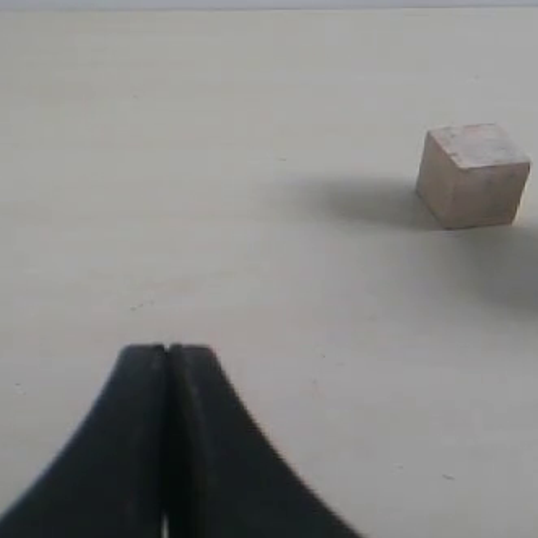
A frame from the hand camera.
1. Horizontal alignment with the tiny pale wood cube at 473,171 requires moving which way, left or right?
right
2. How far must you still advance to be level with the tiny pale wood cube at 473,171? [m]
0.285
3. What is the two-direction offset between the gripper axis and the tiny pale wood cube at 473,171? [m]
0.154 right / 0.062 down
